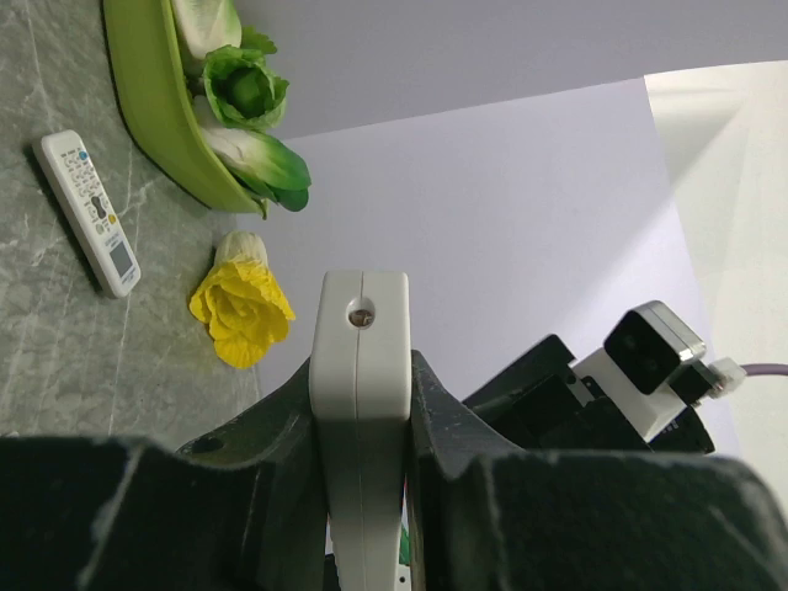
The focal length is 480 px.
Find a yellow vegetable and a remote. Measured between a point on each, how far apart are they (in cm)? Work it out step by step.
Yellow vegetable: pixel (241, 304), depth ≈ 64.3 cm
Remote: pixel (62, 153), depth ≈ 34.9 cm
Offset in the image plane ≈ 12.2 cm
Depth offset = 64.3 − 34.9 = 29.4 cm
Total distance = √(offset in the image plane² + depth offset²) = √(12.2² + 29.4²) = 31.8 cm
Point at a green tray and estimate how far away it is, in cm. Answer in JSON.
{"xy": [154, 97], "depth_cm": 48.7}
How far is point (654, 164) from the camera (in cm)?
99.6
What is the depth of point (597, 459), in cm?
3.7
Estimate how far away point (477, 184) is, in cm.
97.1
